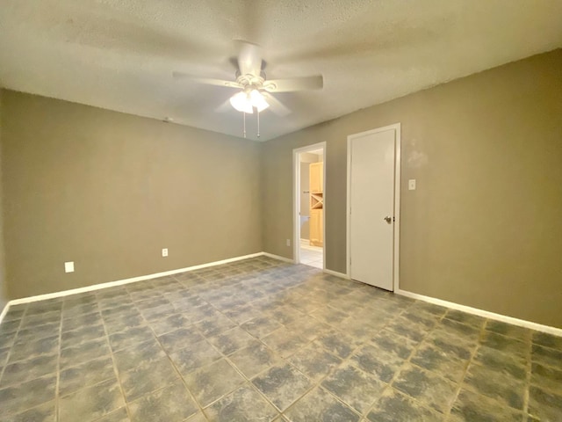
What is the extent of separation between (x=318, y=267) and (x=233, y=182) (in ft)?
7.45

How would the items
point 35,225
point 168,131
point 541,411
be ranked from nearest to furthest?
point 541,411, point 35,225, point 168,131

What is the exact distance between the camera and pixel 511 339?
1.91 meters

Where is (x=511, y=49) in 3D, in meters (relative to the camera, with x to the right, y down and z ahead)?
(1.94, -1.36, 1.92)

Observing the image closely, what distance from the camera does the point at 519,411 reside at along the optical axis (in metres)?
1.28

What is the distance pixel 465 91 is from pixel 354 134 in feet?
4.13

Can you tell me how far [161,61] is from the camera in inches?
80.4

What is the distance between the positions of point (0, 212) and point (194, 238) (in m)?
2.20

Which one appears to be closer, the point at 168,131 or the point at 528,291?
the point at 528,291

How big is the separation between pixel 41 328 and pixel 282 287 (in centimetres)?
247

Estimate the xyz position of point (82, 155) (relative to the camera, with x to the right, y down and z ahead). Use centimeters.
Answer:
(-258, -73, 297)

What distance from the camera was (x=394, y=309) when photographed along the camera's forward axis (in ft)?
8.11

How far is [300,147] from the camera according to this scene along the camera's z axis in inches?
160

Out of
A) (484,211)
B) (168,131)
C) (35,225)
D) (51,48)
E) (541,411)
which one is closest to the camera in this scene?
(541,411)

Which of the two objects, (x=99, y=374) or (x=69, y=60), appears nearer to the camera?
(x=99, y=374)

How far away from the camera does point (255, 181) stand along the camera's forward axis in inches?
189

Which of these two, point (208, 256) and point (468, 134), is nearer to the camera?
point (468, 134)

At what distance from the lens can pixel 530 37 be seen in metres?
1.77

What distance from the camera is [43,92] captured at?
262cm

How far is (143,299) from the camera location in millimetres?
2779

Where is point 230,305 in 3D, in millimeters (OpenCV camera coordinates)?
(-579, 1082, 2609)

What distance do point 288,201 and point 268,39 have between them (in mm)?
2878

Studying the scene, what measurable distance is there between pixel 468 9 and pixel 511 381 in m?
2.46
